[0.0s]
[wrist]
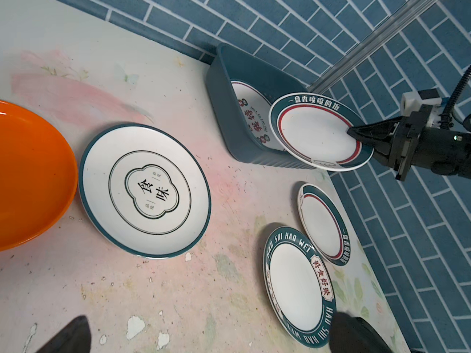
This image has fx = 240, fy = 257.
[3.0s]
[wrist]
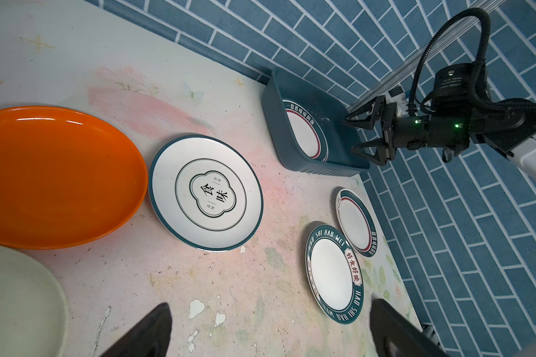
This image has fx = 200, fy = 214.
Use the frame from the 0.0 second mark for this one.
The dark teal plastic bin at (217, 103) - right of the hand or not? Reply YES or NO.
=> YES
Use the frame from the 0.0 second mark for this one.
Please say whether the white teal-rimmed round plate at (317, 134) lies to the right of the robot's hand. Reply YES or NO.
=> YES
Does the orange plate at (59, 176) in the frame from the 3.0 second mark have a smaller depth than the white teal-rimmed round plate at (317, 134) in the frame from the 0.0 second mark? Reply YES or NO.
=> YES
